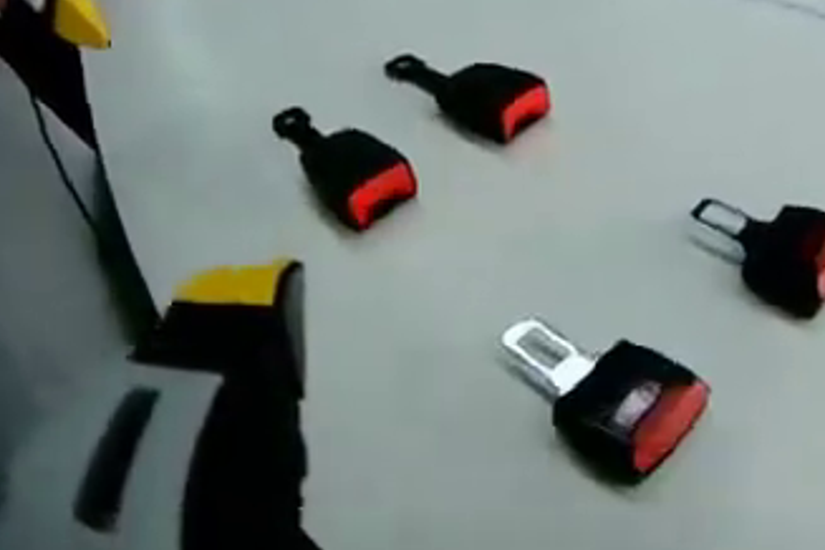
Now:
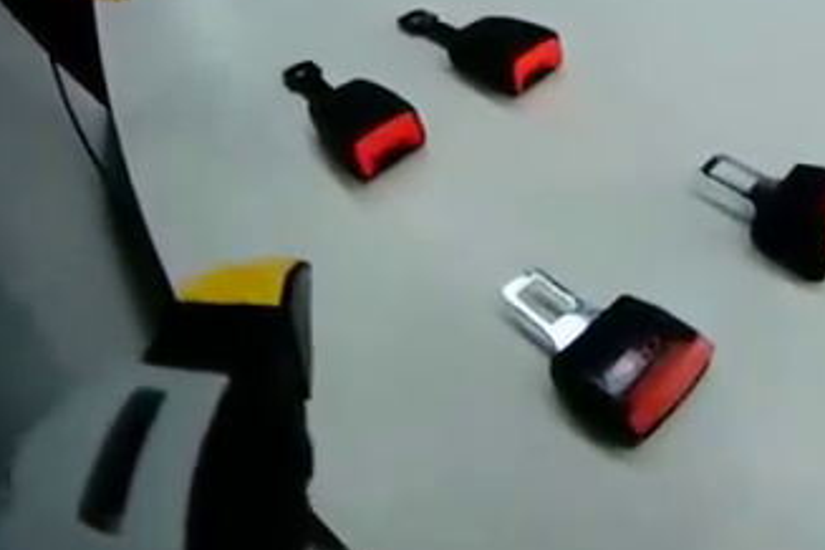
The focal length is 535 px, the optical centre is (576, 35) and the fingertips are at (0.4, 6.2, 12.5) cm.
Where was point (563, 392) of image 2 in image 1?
[566, 435]
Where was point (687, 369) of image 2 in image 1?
[685, 411]
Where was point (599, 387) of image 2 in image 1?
[601, 429]
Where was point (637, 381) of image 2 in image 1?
[639, 423]
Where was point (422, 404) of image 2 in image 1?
[425, 447]
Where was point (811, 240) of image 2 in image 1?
[801, 280]
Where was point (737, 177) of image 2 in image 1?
[727, 220]
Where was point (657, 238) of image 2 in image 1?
[650, 282]
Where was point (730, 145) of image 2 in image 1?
[718, 190]
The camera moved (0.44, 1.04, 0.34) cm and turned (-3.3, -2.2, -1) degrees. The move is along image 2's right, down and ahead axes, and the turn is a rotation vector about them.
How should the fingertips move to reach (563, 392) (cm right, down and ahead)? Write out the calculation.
Match in image 1: (566, 435)
Lens distortion: too large to triangulate
Depth ≈ 17.1 cm
Right of the camera ≈ -0.5 cm
Down from the camera ≈ 13.6 cm
From the fingertips = (right, down, depth) - fingertips = (-0.5, 13.6, 17.1) - (0.4, 6.2, 12.5) = (-0.9, 7.4, 4.6) cm
Between the fingers? no
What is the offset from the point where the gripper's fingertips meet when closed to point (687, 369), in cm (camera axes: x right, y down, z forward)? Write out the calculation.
Match in image 1: (685, 411)
Lens distortion: too large to triangulate
Depth ≈ 16.4 cm
Right of the camera ≈ 4.1 cm
Down from the camera ≈ 12.2 cm
From the fingertips = (right, down, depth) - fingertips = (4.1, 12.2, 16.4) - (0.4, 6.2, 12.5) = (3.7, 6.0, 3.9) cm
Between the fingers? no
